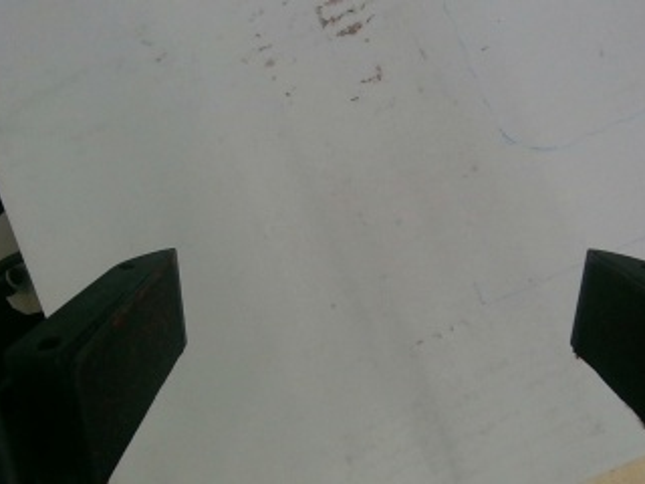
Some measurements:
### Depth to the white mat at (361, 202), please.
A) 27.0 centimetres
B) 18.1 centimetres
A) 27.0 centimetres

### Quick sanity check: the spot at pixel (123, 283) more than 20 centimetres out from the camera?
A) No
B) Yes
A) No

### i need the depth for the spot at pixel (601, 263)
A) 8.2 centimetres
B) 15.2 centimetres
A) 8.2 centimetres

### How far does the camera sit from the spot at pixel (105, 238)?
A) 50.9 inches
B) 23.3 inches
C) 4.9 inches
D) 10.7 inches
D) 10.7 inches

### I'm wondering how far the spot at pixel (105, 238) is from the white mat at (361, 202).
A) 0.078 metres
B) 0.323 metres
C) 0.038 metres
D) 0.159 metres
D) 0.159 metres

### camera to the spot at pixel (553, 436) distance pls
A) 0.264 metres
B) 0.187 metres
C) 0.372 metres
A) 0.264 metres

